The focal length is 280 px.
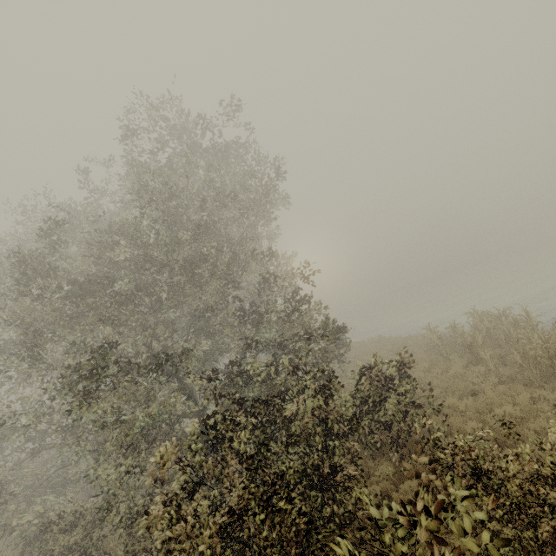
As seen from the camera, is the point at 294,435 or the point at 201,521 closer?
the point at 201,521

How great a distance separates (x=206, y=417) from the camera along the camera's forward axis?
222 inches

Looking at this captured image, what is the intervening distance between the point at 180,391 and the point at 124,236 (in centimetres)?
556

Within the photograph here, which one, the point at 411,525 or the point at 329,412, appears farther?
the point at 329,412

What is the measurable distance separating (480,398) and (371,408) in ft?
12.6

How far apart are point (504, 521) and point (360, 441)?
663 centimetres

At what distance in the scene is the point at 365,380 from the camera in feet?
31.9

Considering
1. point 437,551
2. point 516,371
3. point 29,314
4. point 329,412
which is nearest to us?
point 437,551

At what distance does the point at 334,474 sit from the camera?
22.4 feet

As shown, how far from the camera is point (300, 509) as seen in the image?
3.10 metres

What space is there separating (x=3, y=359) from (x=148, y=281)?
4.45 meters

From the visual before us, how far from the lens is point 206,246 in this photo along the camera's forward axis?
9.21m

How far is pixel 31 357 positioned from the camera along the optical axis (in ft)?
24.9

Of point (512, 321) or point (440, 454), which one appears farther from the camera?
point (512, 321)

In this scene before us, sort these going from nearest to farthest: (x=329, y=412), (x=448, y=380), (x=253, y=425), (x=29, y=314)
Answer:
(x=253, y=425)
(x=329, y=412)
(x=29, y=314)
(x=448, y=380)

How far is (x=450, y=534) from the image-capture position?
5762mm

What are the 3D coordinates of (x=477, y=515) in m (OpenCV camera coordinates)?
(2.11, 2.51, 2.94)

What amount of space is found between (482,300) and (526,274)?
9.56m

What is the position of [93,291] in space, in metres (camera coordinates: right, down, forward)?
(-5.84, 0.43, 8.79)

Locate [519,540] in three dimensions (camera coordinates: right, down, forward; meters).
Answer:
(3.37, 3.66, 3.88)

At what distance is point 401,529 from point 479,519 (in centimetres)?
85

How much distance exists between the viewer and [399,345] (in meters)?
21.6
